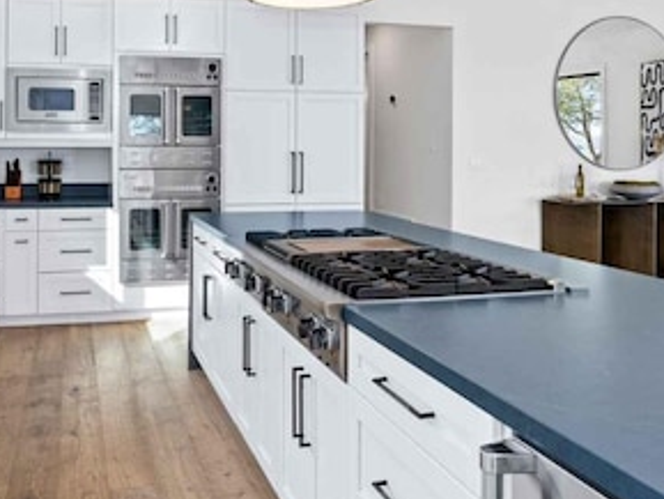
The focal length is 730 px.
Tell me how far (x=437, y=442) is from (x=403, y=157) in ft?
20.3

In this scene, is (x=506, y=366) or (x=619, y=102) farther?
(x=619, y=102)

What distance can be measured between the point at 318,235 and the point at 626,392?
71.3 inches

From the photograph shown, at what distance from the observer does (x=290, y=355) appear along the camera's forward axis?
230 centimetres

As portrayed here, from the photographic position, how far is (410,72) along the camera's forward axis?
719 cm

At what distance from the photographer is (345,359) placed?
1824 millimetres

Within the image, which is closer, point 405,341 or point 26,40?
point 405,341

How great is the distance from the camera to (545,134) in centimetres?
691

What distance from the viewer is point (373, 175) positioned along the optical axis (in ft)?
26.6

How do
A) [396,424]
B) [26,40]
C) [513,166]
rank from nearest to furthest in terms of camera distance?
[396,424]
[26,40]
[513,166]

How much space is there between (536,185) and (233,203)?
122 inches

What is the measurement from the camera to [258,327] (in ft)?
8.68

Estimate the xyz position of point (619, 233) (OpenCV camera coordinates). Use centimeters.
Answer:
(255, -19, 708)

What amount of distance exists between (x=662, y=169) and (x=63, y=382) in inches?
234

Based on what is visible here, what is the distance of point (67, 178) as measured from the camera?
5.42 metres

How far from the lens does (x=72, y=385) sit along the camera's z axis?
12.6 feet

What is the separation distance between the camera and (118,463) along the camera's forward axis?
300 cm

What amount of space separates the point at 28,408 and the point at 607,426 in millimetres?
3112

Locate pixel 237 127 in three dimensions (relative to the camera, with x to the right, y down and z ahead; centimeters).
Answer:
(-69, -88, 513)

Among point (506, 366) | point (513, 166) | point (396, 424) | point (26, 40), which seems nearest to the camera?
point (506, 366)

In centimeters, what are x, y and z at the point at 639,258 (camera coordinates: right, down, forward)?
(268, 4, 699)

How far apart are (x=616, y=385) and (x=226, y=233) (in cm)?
207
